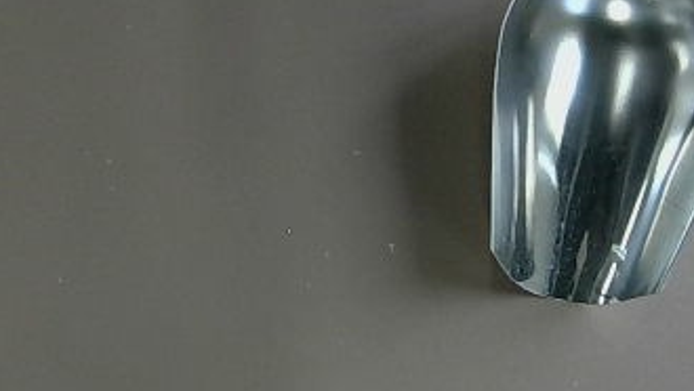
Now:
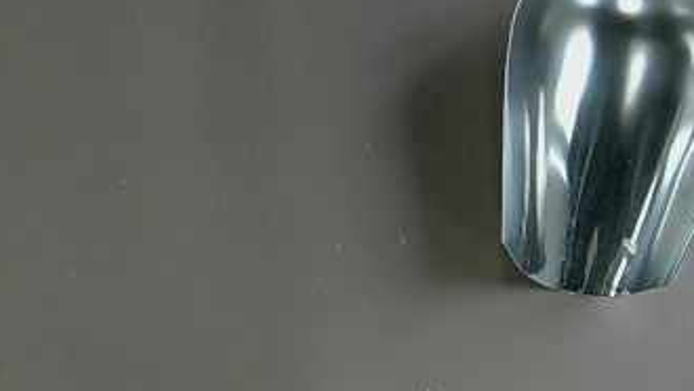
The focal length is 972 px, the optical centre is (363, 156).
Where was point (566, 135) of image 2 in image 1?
[556, 143]
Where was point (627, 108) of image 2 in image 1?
[616, 116]
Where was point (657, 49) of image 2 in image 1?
[645, 57]
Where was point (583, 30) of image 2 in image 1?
[572, 38]
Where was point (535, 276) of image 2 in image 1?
[523, 284]
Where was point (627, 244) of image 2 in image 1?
[617, 250]
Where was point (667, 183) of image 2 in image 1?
[656, 191]
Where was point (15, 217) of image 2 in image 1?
[2, 224]
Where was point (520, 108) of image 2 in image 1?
[509, 115]
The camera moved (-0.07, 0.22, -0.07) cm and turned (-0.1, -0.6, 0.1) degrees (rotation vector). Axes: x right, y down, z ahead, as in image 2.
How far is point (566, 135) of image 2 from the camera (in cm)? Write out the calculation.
In image 1: (556, 143)
Lens distortion: small
Corrected for the turn = (556, 143) rotated by (0.1, 0.6, -0.1) degrees = (567, 141)
Parallax in y = 141 - 135 = 6 px, too small to triangulate
Estimated depth: about 38.7 cm
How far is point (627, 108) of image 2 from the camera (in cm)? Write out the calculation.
In image 1: (616, 116)
Lens distortion: small
Corrected for the turn = (616, 116) rotated by (0.1, 0.6, -0.1) degrees = (627, 114)
Parallax in y = 114 - 108 = 6 px, too small to triangulate
Estimated depth: about 38.6 cm
